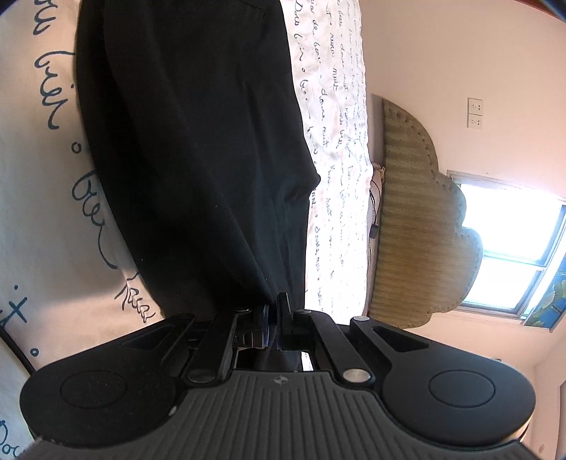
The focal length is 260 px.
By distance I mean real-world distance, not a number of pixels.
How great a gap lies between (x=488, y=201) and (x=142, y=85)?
1.756m

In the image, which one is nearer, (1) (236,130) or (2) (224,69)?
(2) (224,69)

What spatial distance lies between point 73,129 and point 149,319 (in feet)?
0.347

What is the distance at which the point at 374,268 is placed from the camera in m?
1.807

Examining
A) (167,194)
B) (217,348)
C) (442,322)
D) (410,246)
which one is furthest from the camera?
(442,322)

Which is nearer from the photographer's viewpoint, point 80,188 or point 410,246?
point 80,188

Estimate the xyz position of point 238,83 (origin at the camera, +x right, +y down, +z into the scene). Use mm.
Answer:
(-23, -90, 134)

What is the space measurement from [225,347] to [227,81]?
132 mm

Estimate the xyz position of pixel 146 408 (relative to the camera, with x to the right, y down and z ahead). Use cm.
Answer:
(-2.9, 3.8, 4.4)

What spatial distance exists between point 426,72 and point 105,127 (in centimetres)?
142.9

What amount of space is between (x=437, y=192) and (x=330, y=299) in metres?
1.167

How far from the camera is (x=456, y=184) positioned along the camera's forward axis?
1.202 m

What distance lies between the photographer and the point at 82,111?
0.242 ft

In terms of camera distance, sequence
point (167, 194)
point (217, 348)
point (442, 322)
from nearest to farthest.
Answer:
point (217, 348) < point (167, 194) < point (442, 322)

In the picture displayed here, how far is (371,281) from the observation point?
1.886 meters

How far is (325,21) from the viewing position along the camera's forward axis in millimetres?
269

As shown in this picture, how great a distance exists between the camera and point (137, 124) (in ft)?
0.287

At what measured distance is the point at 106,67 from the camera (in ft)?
0.235

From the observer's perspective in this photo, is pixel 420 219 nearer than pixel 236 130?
No

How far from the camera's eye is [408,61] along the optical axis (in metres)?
0.974

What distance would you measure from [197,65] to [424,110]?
54.66 inches

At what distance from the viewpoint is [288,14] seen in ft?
0.609

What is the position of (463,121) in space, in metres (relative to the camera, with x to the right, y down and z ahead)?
(0.963, -0.606, 1.017)
